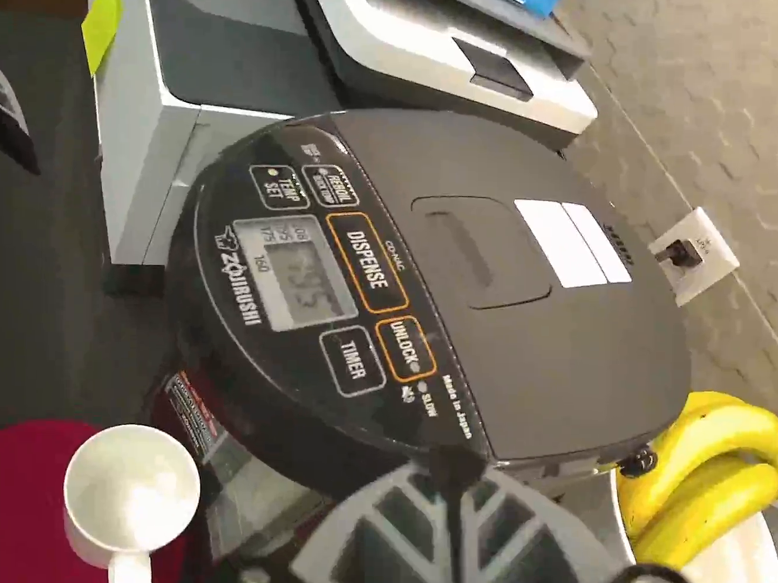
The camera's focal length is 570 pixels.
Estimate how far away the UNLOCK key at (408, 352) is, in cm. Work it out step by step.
Real size ~ 2.3 cm
Opposite edges: (395, 317), (418, 379)
Apparent size = sqrt((418 - 395)**2 + (379 - 317)**2) = 66 px
Distance from the camera = focal length * real size / apparent size = 570 * 2.3 / 66 = 19.9 cm
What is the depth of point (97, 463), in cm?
33.0
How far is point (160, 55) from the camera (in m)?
0.358
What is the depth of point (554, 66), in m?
0.540
